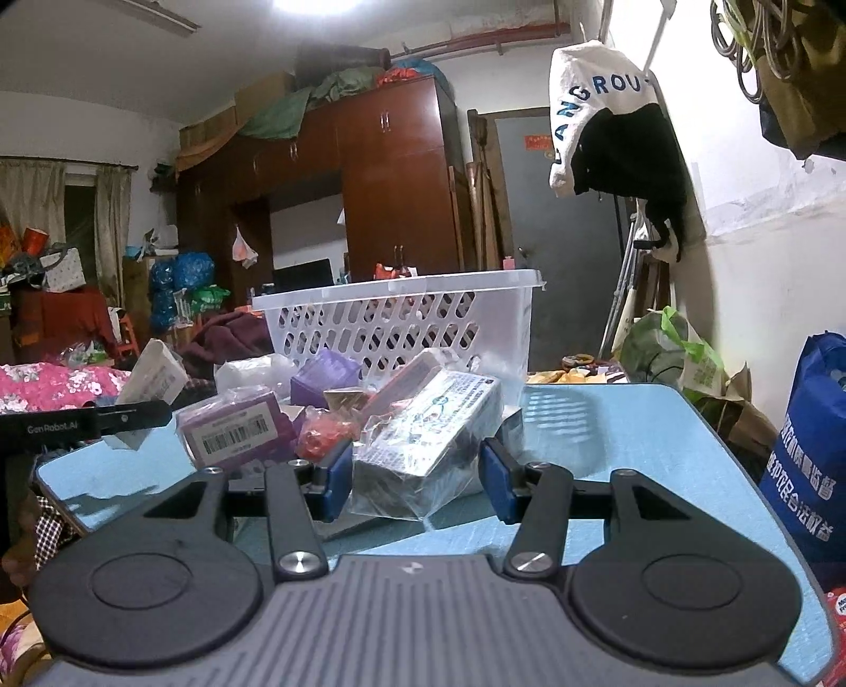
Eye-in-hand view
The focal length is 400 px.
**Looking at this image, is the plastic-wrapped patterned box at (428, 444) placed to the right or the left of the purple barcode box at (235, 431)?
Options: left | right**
right

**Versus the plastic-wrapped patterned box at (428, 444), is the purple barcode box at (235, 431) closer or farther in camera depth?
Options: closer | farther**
farther

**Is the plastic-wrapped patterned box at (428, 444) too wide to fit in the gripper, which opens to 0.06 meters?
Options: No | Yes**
No

